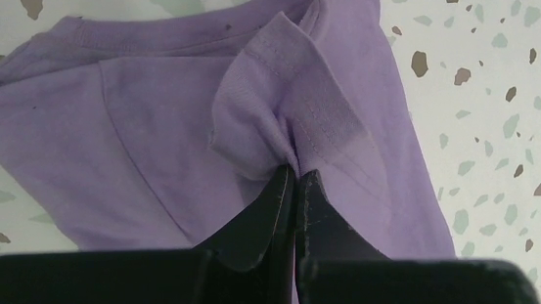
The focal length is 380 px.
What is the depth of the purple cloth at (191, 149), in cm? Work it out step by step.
Real span ≈ 23.5 cm
Edge pixels: (32, 195), (402, 90)
Span in the image = √((402 − 32)² + (195 − 90)²) = 385 px
Distance from the camera = focal length × real span / span in the image = 380 × 23.5 / 385 = 23.2 cm
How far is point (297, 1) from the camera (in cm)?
24.4
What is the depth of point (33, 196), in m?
0.213
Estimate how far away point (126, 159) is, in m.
0.222
